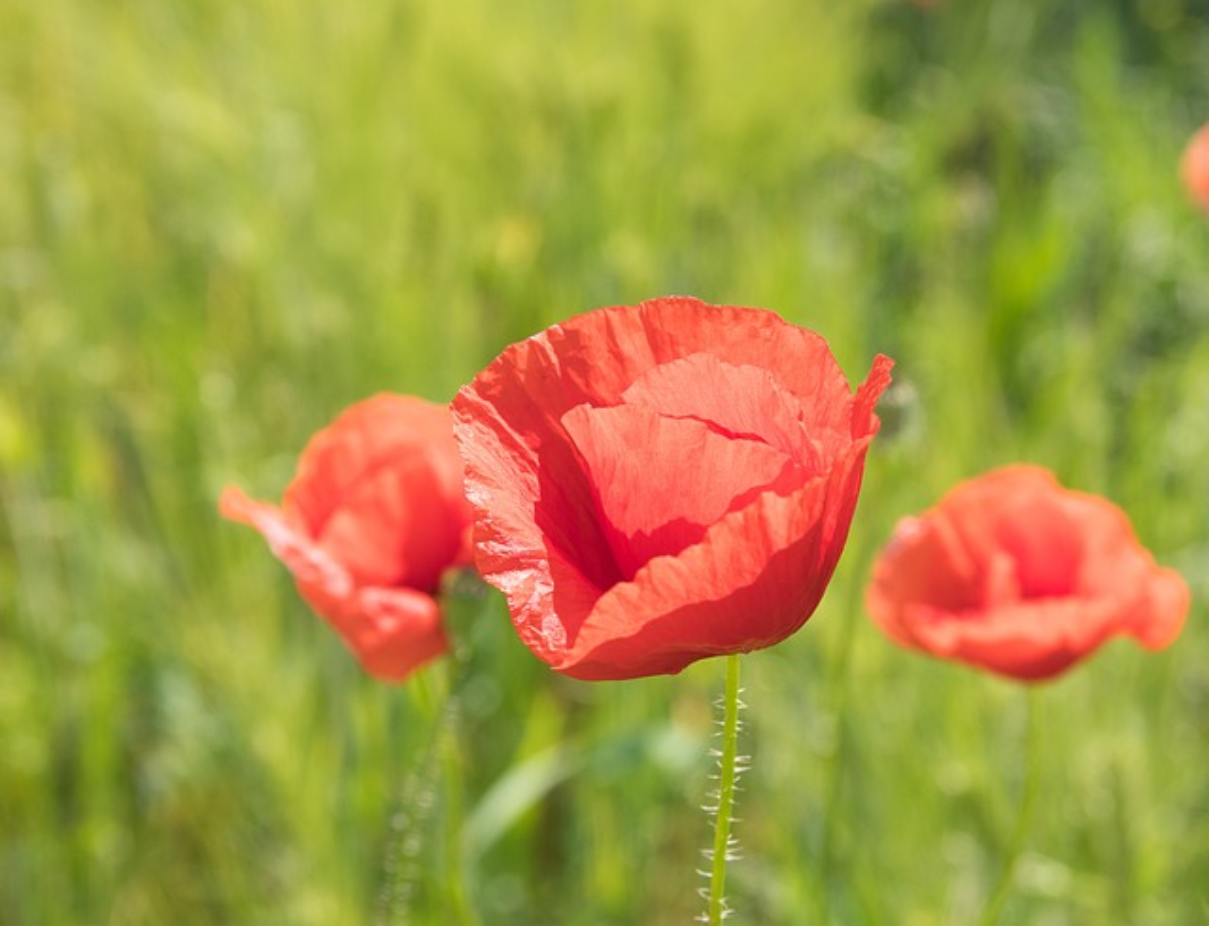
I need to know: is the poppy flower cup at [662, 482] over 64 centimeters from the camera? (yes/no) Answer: No
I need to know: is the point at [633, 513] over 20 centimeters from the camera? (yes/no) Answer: Yes
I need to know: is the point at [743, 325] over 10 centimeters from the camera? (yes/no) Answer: Yes
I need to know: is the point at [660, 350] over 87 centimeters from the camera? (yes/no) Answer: No
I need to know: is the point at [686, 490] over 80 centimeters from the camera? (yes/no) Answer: No
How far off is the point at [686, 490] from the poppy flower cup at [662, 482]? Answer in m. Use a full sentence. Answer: Going straight from the poppy flower cup at [662, 482] to the point at [686, 490] covers 0.004 meters.
